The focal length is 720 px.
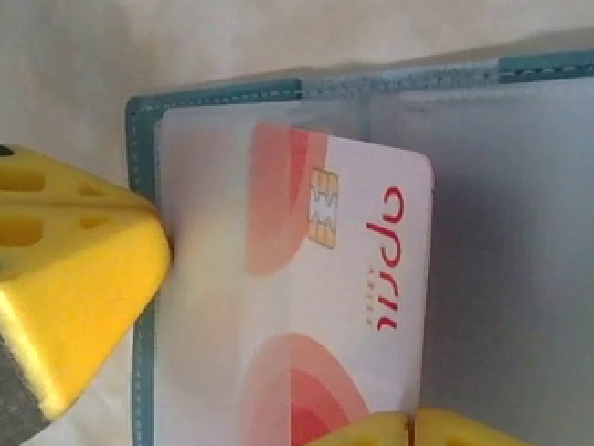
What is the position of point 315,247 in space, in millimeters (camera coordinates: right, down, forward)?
(3, 4, 115)

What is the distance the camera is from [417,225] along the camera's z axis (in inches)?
3.63

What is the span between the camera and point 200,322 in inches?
6.06

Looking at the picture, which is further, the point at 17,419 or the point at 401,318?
the point at 17,419

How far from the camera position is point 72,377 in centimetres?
14.1

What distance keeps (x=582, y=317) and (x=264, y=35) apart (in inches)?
3.19

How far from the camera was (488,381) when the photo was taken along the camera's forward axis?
4.31 inches

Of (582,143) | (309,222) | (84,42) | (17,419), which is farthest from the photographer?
(84,42)

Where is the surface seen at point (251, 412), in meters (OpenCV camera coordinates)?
(-0.008, 0.035, 0.138)

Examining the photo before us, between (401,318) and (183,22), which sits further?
(183,22)

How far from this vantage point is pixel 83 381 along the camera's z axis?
0.143 metres

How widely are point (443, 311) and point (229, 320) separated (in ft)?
0.156

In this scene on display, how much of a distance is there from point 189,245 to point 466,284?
67 millimetres

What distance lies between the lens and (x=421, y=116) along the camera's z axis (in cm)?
11.3

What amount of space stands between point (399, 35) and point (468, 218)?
1.31 inches

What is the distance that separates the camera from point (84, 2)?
0.186 metres

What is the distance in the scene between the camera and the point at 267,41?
0.140 m

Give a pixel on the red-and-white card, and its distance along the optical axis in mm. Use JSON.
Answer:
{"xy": [348, 262], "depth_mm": 107}
